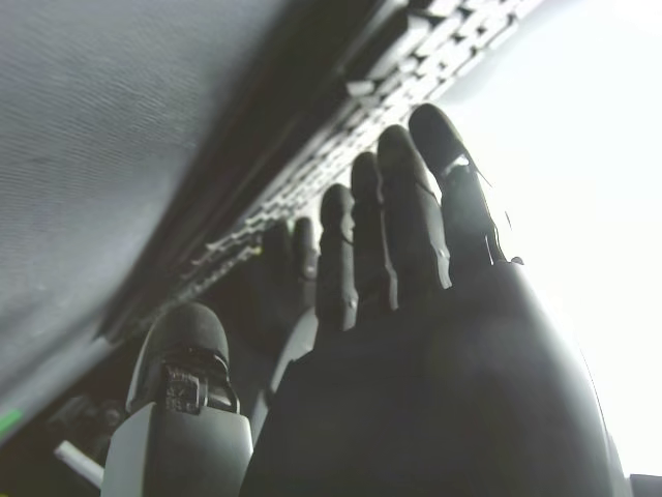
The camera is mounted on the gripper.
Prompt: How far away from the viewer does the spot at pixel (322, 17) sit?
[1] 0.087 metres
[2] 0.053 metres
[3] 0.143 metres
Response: [1] 0.087 metres

